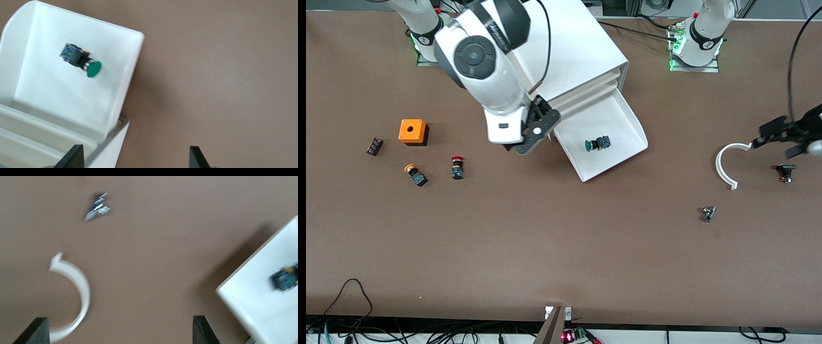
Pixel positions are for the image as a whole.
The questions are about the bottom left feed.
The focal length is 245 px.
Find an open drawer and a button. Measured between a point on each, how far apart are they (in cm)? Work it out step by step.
Open drawer: pixel (261, 309), depth ≈ 60.6 cm
Button: pixel (290, 275), depth ≈ 57.9 cm
Gap in the image plane ≈ 10.7 cm
Depth gap = 60.6 - 57.9 = 2.7 cm
Straight-line distance = √(gap in the image plane² + depth gap²) = √(10.7² + 2.7²) = 11.0 cm
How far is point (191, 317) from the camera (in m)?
0.585
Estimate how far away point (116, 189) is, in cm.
53.0
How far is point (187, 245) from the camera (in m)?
0.571
